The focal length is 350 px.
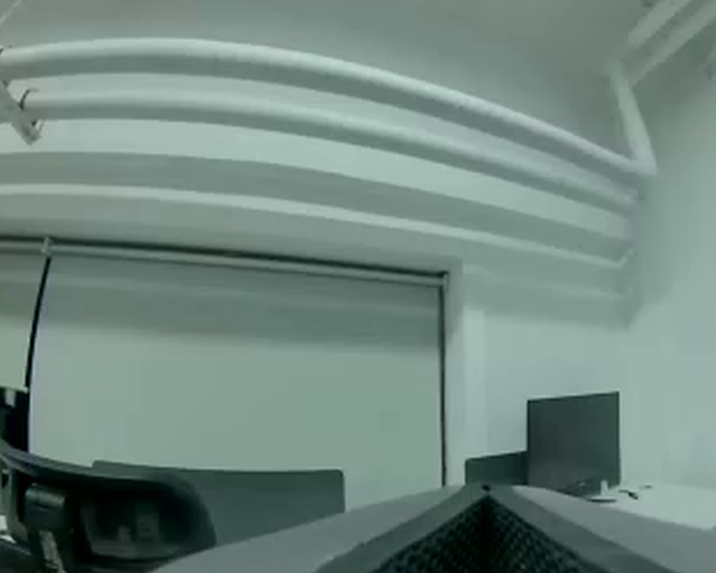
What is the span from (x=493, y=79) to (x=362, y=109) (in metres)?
0.824

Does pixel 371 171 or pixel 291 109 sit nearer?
pixel 291 109

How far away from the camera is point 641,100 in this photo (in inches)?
62.06

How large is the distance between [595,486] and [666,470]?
53.4cm

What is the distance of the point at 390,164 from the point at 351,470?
119.7 centimetres

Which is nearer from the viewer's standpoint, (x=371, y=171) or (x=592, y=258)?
(x=371, y=171)

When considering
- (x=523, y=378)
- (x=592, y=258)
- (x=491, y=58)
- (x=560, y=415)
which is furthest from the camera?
(x=491, y=58)

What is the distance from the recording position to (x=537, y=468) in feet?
3.051

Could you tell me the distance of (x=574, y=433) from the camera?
1.013 m

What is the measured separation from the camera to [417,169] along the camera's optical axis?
4.451 ft

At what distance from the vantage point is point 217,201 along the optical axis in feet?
4.377

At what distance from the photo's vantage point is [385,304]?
1.507 metres

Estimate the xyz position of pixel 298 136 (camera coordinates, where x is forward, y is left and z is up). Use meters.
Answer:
(1.320, 0.242, 0.555)

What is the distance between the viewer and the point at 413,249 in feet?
4.484

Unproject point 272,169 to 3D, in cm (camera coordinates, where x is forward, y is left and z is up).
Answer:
(129.9, 31.9, 42.1)

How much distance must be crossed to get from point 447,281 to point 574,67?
1737 mm

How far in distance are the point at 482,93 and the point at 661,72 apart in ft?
4.037

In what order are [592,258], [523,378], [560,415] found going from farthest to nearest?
[592,258] > [523,378] > [560,415]

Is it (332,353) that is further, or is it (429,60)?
(429,60)

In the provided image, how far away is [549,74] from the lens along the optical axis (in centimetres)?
176.3

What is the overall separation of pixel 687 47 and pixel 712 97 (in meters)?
0.477

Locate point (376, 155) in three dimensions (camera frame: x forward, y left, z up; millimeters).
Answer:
(1345, -54, 510)

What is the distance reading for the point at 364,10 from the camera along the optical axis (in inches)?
65.47
